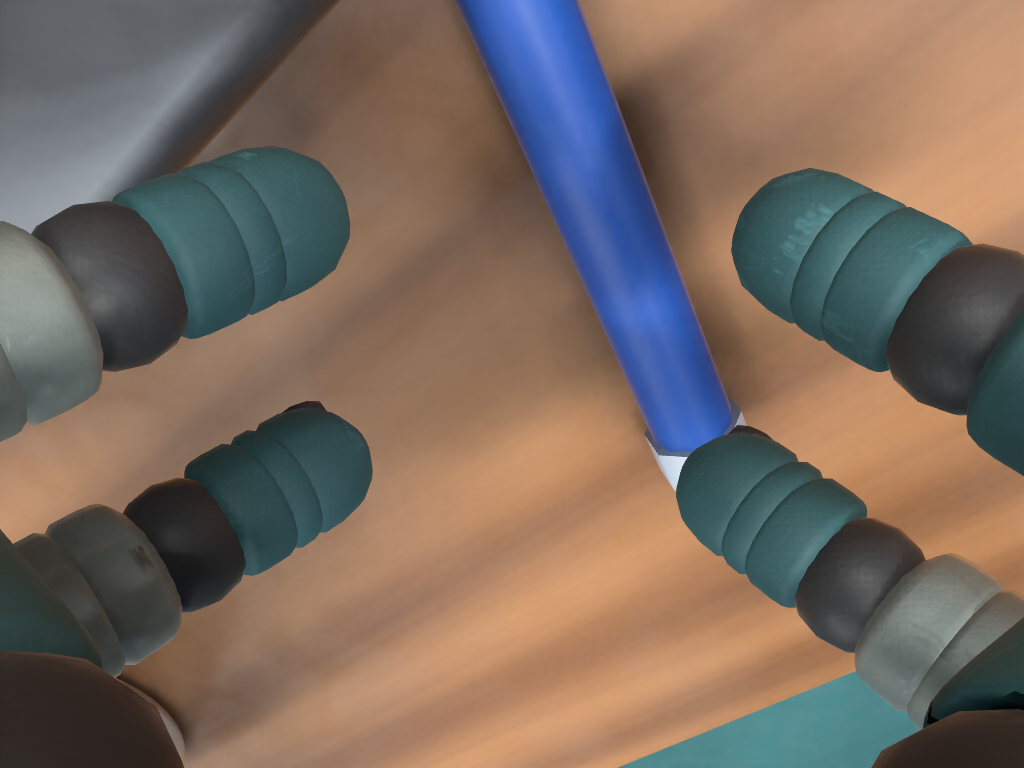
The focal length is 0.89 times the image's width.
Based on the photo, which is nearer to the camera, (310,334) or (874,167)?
(874,167)

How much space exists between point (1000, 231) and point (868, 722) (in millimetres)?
1804

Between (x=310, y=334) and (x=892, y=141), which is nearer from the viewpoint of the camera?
(x=892, y=141)

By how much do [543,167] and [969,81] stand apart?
6.8 centimetres

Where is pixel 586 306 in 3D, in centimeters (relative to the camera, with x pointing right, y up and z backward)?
(1.4, 1.4, -17.2)

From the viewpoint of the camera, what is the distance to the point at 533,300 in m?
0.172

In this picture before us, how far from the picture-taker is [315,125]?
15.2 centimetres

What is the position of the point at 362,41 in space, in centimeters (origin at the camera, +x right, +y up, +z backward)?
(-2.3, 5.3, -14.2)

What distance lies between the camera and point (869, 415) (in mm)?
186

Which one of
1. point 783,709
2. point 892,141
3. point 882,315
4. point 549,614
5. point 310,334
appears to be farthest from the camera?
point 783,709

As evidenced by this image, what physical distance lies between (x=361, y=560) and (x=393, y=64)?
122 mm

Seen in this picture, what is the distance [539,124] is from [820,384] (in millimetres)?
83

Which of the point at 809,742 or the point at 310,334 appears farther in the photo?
the point at 809,742

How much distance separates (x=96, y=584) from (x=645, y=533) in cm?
13.6

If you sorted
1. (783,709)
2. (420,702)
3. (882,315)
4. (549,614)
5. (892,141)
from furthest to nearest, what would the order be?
(783,709) > (420,702) > (549,614) > (892,141) > (882,315)

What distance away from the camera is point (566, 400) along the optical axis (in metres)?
0.187

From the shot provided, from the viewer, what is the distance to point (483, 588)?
0.226 metres

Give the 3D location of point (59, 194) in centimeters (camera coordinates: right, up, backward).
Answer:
(-6.4, 2.7, -13.0)

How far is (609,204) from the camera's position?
140 mm

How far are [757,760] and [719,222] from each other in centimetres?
190.2

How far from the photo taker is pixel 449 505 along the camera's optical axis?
0.208 meters

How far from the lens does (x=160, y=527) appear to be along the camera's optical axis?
0.343ft

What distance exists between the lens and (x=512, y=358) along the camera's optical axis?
0.592 feet
